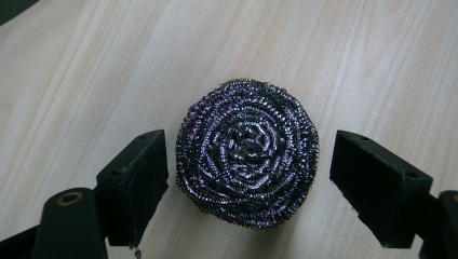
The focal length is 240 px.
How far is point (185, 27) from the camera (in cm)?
13.1
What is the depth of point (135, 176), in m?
0.070
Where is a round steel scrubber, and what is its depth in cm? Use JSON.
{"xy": [246, 150], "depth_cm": 8.5}
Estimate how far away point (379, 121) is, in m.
0.130
